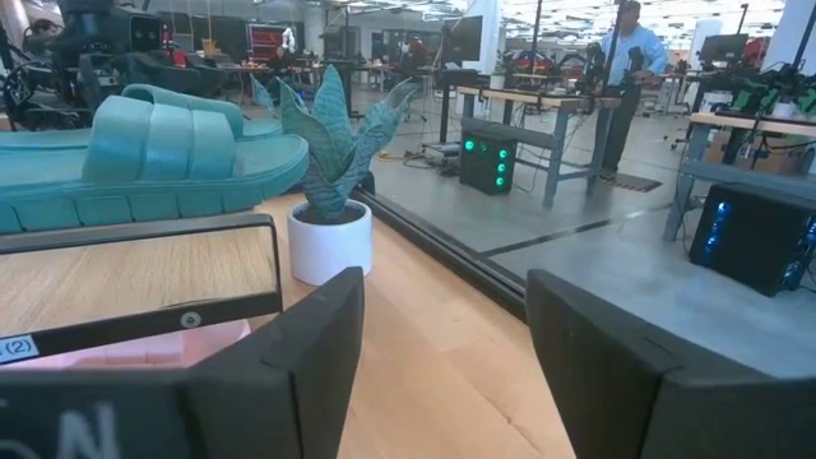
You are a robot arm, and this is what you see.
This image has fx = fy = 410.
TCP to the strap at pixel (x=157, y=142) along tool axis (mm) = 145
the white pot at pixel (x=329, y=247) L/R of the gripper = left
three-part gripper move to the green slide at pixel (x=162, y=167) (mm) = left: 153 / up: 5 / forward: 140
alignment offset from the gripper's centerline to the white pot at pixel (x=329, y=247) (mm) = left: 95 / down: 122
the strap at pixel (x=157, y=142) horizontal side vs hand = left
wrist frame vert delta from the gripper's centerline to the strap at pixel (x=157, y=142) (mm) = up: 19
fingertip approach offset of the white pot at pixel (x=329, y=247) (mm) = 316
